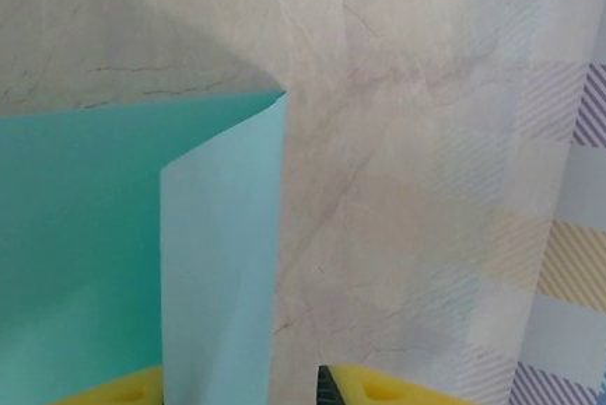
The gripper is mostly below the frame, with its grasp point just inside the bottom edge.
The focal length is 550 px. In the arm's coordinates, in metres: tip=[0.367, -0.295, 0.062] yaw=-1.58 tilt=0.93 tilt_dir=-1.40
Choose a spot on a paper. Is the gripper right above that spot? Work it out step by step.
Paper: pixel (35, 223)
Where the gripper would land: (98, 315)
Gap right in the image ≈ -0.012 m
Gap up in the image ≈ 0.025 m
Image right, in the arm's axes = (cos(yaw), sin(yaw)) = (cos(-1.58), sin(-1.58)) = (-0.009, -1.000)
Image up, in the arm's axes = (-sin(yaw), cos(yaw)) = (1.000, -0.009)
Move = gap right × image right + gap up × image up = -0.012 × (-0.009, -1.000) + 0.025 × (1.000, -0.009) = (0.025, 0.012) m
Goal = tip + move = (0.367, -0.295) + (0.025, 0.012) = (0.392, -0.283) m
Distance to move = √(0.025² + 0.012²) = 0.028 m
Lined up (within 0.02 m)? 0.028 ≥ 0.02, so no
